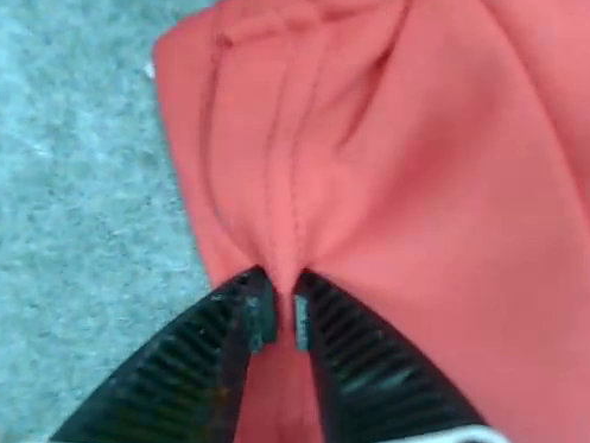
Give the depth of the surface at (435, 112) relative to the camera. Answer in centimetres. 10.6 cm
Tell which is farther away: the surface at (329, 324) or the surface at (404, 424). the surface at (329, 324)
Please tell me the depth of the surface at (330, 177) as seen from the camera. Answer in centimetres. 11.1 cm
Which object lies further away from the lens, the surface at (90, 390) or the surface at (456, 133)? the surface at (90, 390)
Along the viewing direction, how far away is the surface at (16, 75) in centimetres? 10.2 cm
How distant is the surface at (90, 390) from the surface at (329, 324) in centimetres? 7.0 cm
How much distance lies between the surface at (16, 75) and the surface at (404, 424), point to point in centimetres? 9.3 cm
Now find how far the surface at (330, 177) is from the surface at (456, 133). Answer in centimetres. 2.7 cm
